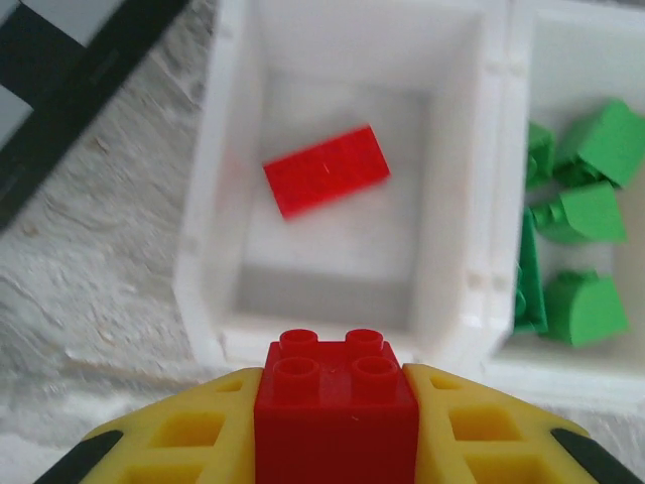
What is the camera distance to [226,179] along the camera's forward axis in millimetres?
169

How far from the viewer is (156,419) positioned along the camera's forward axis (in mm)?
66

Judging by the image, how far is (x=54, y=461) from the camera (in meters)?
0.22

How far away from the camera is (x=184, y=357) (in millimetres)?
224

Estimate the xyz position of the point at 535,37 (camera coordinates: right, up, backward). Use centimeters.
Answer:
(9.2, 9.0, -17.2)

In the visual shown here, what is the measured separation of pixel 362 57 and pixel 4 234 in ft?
0.75

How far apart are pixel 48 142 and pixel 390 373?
0.23 metres

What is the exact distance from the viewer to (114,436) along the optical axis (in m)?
0.06

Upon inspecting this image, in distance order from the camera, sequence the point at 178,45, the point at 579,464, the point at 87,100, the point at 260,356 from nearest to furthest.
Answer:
the point at 579,464, the point at 260,356, the point at 87,100, the point at 178,45

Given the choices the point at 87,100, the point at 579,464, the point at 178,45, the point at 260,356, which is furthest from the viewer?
the point at 178,45

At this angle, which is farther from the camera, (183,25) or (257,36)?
(183,25)

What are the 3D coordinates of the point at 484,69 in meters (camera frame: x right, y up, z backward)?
(0.065, 0.072, -0.164)

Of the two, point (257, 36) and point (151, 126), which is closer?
point (257, 36)

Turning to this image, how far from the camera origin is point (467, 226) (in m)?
0.16

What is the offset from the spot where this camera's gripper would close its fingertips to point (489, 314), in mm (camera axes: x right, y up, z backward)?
(61, 7, -60)

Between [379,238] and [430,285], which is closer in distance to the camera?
[430,285]

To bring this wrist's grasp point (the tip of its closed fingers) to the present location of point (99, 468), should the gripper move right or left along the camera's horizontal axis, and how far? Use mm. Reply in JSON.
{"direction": "left", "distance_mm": 33}

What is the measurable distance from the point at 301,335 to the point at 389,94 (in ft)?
0.62

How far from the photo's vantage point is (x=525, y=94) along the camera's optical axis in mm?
162

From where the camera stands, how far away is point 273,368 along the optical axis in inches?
3.05

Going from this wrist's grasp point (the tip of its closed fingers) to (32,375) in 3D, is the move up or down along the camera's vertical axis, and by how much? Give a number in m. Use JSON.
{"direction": "down", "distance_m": 0.040}

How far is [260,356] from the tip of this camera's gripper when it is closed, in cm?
9.9

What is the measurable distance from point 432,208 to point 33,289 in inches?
9.06

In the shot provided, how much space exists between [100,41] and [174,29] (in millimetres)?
53

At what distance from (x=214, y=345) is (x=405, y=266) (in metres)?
0.12

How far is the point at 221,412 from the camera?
0.227 feet

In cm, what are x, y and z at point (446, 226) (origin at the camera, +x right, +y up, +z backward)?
(5.5, 0.8, -18.3)
